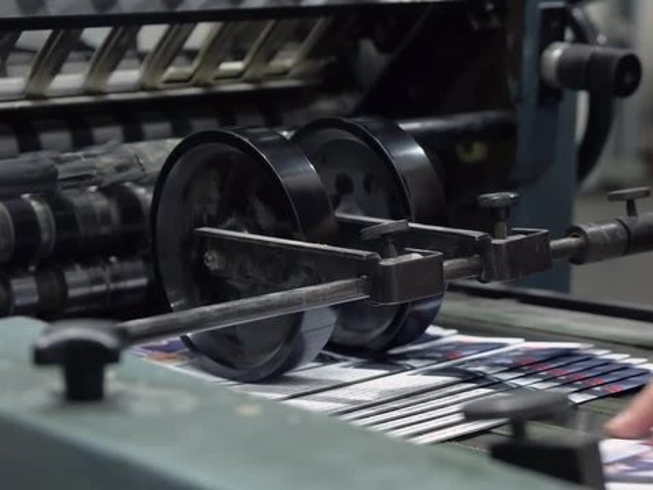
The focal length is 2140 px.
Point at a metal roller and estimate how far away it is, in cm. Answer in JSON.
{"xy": [249, 206], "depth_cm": 186.0}
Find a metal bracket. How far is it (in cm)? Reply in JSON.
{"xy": [470, 244], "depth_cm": 175.5}
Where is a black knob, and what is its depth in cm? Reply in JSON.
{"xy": [520, 409], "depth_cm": 131.8}
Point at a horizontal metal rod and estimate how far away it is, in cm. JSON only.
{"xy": [241, 311], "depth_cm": 158.9}
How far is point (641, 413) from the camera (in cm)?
151.7
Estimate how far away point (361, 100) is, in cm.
230.7
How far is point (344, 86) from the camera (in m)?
2.321
